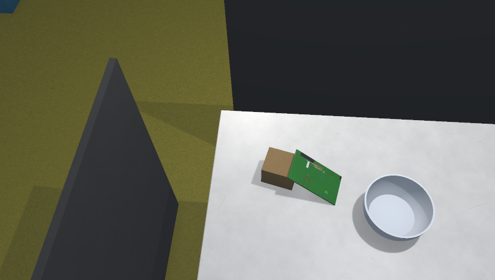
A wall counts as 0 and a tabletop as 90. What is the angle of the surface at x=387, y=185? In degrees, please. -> 20
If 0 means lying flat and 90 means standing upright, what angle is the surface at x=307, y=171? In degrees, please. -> 31
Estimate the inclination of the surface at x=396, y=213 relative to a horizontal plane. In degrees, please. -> 0
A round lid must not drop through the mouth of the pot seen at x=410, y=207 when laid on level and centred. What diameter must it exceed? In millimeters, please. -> 157
